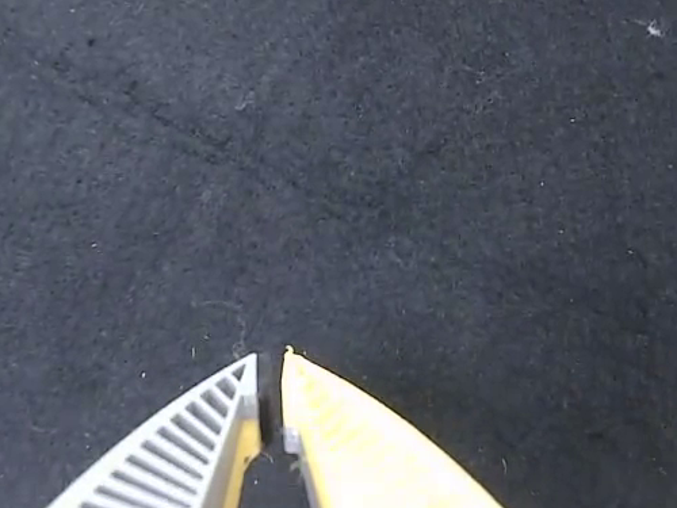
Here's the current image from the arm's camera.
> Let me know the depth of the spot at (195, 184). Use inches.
7.2 in
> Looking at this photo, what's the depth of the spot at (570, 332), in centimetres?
18.9 cm
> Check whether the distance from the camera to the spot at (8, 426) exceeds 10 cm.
yes
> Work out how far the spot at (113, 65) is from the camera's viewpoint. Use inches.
7.4 in
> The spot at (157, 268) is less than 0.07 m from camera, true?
no
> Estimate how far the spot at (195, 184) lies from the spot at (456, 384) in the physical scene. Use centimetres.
9.6 cm
